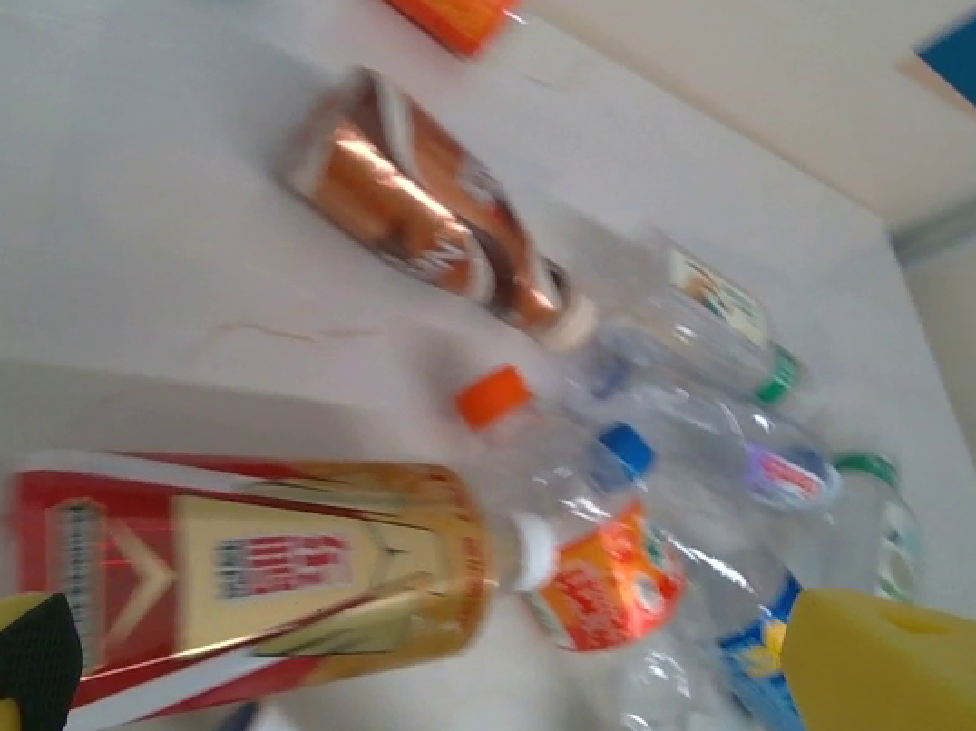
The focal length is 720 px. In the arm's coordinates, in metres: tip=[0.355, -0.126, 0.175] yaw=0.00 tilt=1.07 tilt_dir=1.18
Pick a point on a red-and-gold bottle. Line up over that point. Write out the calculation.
Red-and-gold bottle: at (253, 572)
Going straight down, the gripper lands at: (189, 680)
Offset right in the picture: about 0.011 m
Offset up in the picture: about 0.025 m
Picture right, in the arm's axes = (cos(yaw), sin(yaw)) = (cos(0.00), sin(0.00)) = (1.000, 0.000)
Picture up, in the arm's axes = (-sin(yaw), cos(yaw)) = (0.000, 1.000)
Move = offset right * picture right + offset up * picture up = 0.011 * (1.000, 0.000) + 0.025 * (0.000, 1.000) = (0.011, 0.025) m
Goal = tip + move = (0.355, -0.126) + (0.011, 0.025) = (0.366, -0.101) m
Length of the move = sqrt(0.011^2 + 0.025^2) = 0.027 m
Already lined up (within 0.02 m)? 0.027 >= 0.02, so no
